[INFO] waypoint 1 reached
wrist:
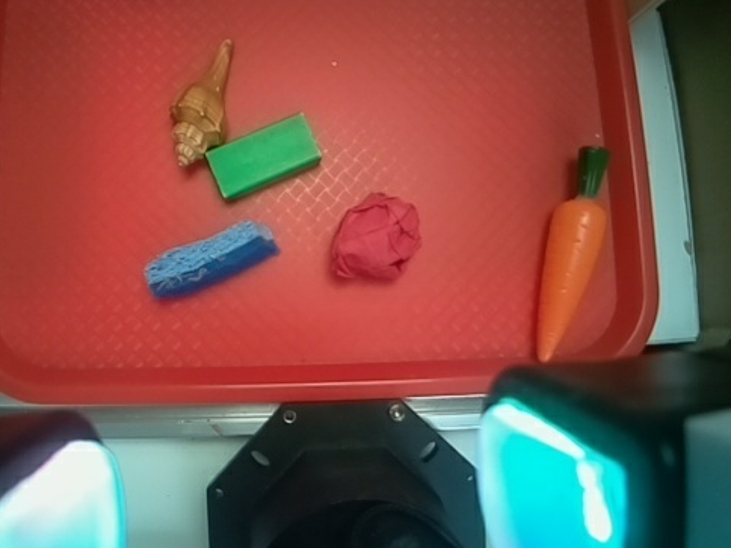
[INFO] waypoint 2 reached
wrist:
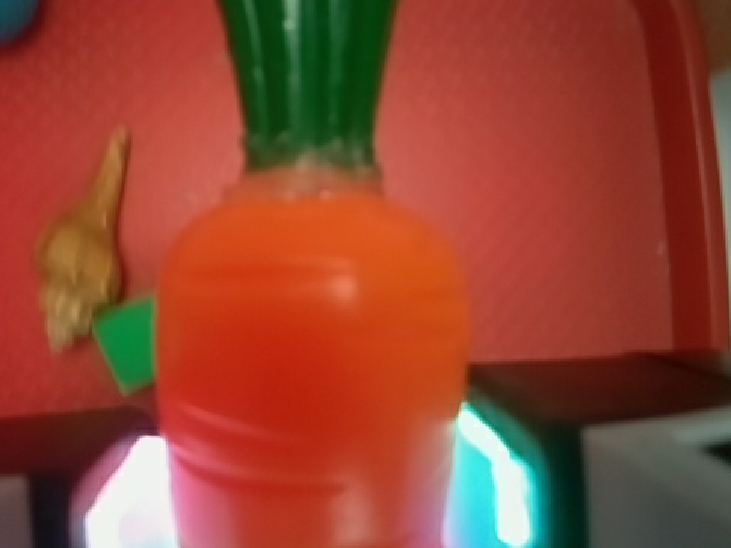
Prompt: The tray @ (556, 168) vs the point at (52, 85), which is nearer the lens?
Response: The point at (52, 85), it seems.

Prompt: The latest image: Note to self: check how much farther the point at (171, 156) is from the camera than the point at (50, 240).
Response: About 2.7 cm.

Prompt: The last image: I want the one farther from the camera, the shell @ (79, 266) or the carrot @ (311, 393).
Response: The shell.

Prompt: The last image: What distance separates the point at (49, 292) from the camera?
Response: The depth is 16.9 cm.

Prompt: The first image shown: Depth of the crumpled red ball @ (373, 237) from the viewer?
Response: That's 26.0 cm.

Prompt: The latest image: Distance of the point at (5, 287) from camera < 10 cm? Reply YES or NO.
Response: NO.

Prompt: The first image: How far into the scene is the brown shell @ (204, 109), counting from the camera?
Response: Maybe 26.3 cm.

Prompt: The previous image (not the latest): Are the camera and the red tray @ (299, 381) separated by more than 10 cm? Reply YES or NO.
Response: YES.

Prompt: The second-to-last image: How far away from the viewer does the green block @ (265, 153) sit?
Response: Maybe 27.9 cm.

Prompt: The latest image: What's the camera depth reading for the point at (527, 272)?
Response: The point at (527, 272) sits about 22.0 cm away.

